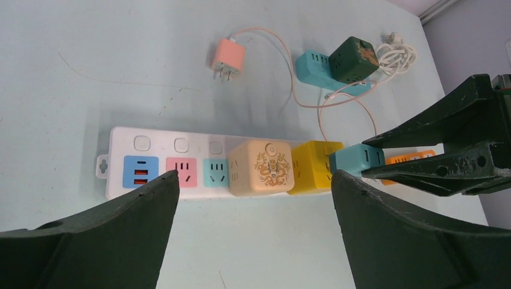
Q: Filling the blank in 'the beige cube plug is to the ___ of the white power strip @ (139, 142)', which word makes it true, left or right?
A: right
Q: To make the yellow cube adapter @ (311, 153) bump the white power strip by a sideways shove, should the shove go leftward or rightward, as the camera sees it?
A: leftward
